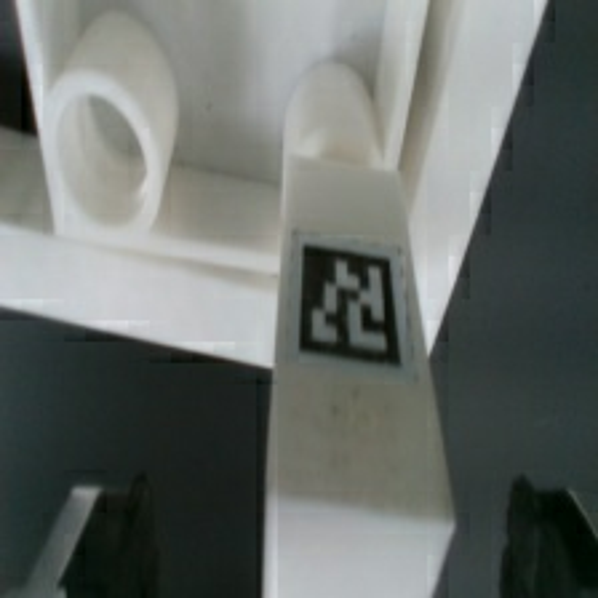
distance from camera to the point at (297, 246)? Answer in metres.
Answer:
0.104
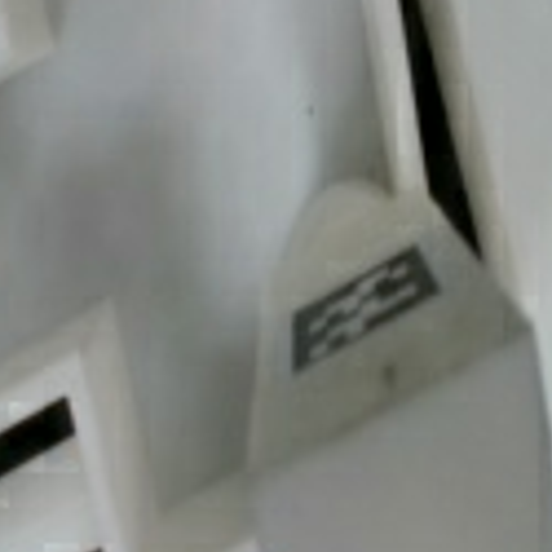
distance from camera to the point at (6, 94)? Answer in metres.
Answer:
0.155
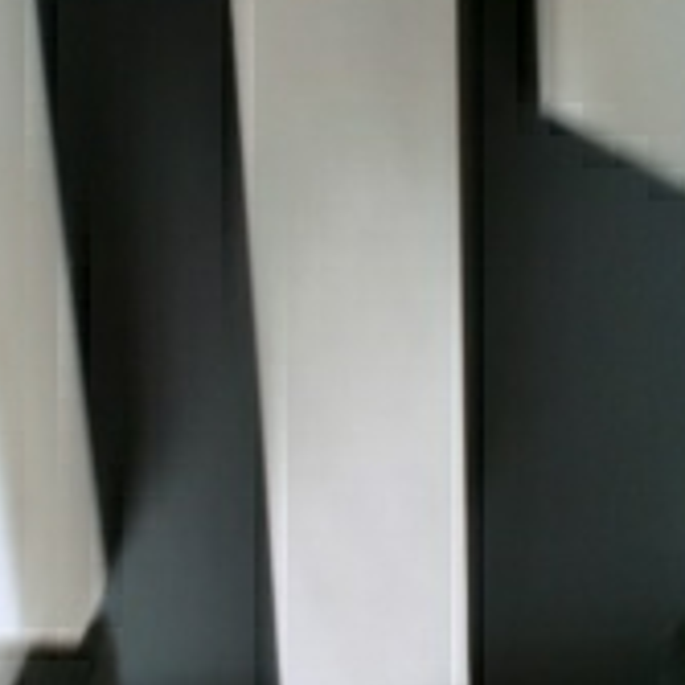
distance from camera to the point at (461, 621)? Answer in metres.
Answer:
0.103
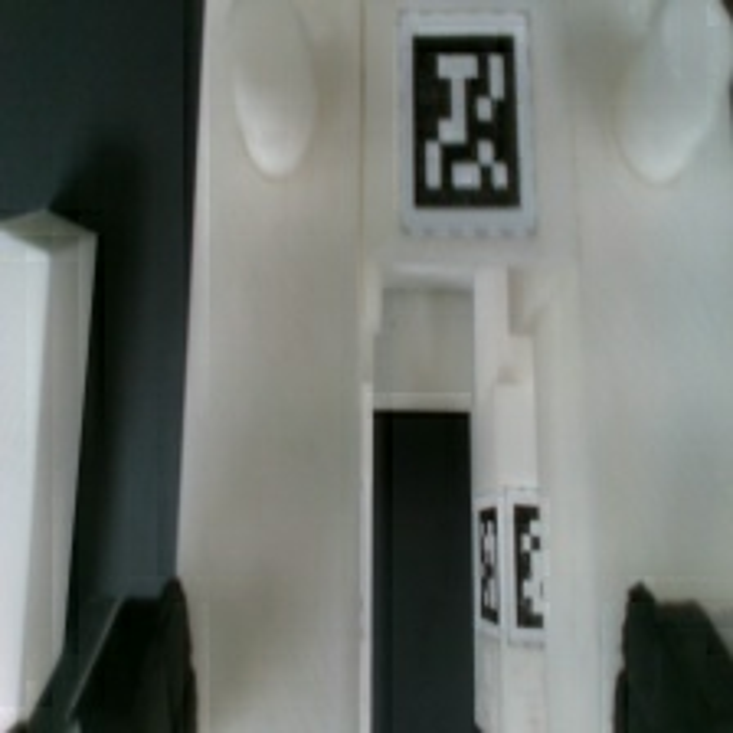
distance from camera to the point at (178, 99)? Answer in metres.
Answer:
0.189
